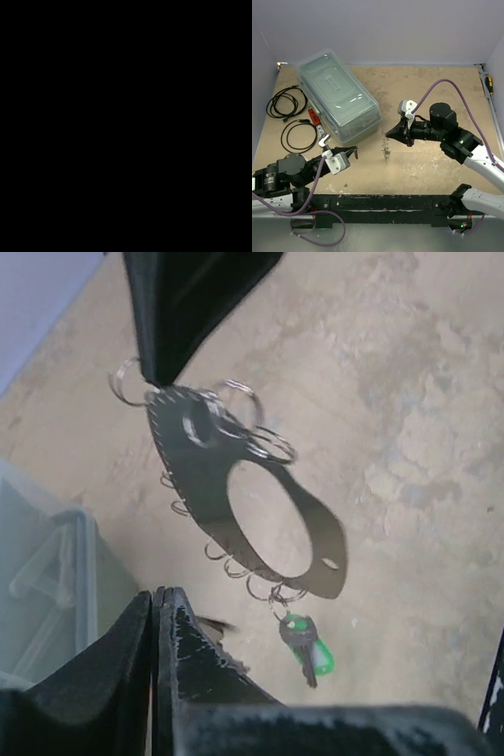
The green key at [308, 654] has a depth from the camera of 15.8 in.
Looking at the spot at [184, 378] and the spot at [115, 271], the one further back is the spot at [115, 271].
The estimated depth of the spot at [129, 575] from the camera is 18.5 in.
From the viewpoint of this photo, the spot at [357, 498] is 18.4 in away.
The spot at [81, 357] has a depth from the camera of 28.7 in.
Checking the spot at [131, 429] against the spot at [407, 429], the farther from the camera turns out to be the spot at [131, 429].
